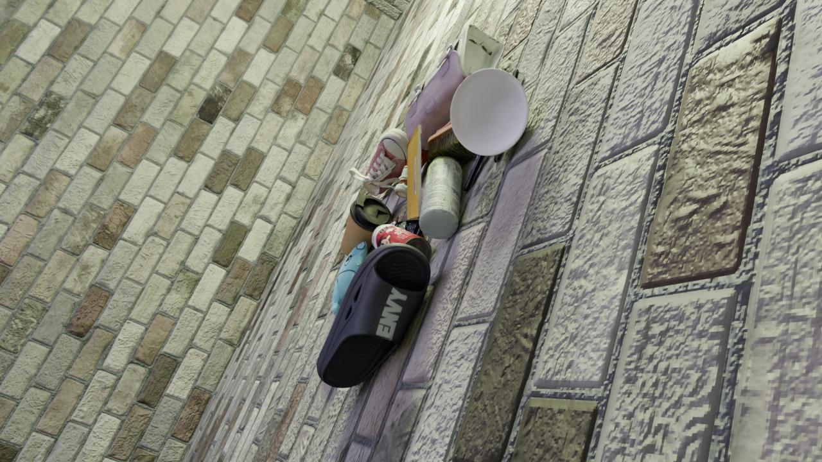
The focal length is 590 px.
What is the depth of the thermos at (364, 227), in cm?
127.4
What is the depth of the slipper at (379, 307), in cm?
83.5
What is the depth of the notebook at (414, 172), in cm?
101.8
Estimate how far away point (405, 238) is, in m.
0.930
